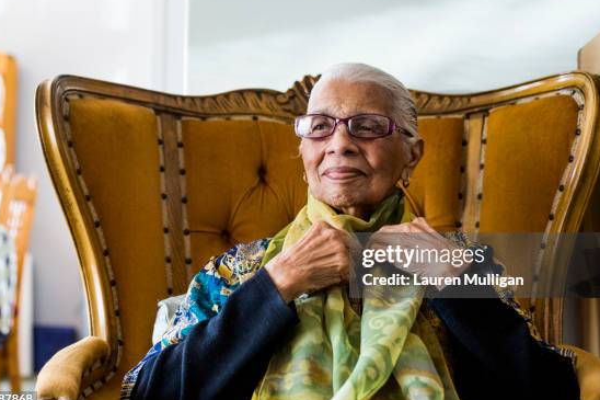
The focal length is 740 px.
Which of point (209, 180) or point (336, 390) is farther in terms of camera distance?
point (209, 180)

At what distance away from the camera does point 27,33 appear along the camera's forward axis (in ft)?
13.7

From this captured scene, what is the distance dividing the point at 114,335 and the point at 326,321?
0.46 m

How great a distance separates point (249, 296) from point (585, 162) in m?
0.83

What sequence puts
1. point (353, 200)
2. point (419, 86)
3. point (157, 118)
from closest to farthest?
point (353, 200), point (157, 118), point (419, 86)

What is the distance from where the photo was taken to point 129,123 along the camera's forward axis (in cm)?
153

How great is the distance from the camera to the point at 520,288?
1597 millimetres

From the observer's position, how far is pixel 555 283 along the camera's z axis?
157 centimetres

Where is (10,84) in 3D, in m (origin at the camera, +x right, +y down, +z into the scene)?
(-1.59, -0.63, 4.06)

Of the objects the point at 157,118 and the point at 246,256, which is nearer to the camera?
the point at 246,256

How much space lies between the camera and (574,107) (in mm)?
1603

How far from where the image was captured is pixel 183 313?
124 cm

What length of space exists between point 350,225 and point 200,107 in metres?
0.55

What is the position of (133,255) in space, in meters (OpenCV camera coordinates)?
(-0.33, 0.11, 1.48)

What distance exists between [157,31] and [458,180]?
2785mm

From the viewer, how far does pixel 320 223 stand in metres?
1.21

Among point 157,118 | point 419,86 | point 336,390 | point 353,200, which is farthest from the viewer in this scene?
point 419,86

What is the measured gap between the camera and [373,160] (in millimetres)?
1301

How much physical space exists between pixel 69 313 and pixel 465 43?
9.59 feet

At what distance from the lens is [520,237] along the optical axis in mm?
1582

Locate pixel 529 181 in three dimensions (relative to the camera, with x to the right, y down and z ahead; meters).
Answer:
(0.49, -0.04, 1.60)

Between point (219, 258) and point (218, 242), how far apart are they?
28 centimetres
